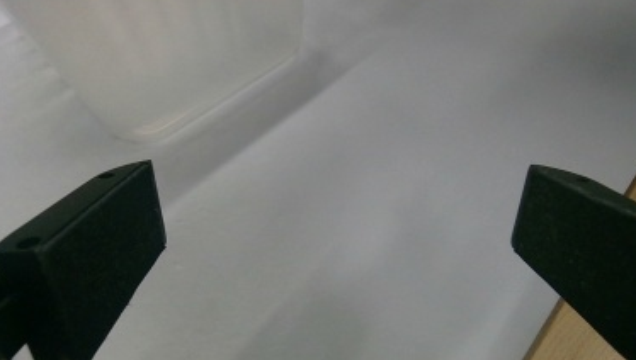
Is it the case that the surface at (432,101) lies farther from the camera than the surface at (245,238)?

yes

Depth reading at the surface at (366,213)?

roughly 16.9 centimetres

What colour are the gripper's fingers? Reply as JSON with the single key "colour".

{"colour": "black"}

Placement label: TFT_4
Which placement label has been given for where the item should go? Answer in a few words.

Label TFT_4

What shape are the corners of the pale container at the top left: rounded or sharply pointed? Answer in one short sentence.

The container's corners are rounded.

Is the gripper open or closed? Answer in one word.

Open

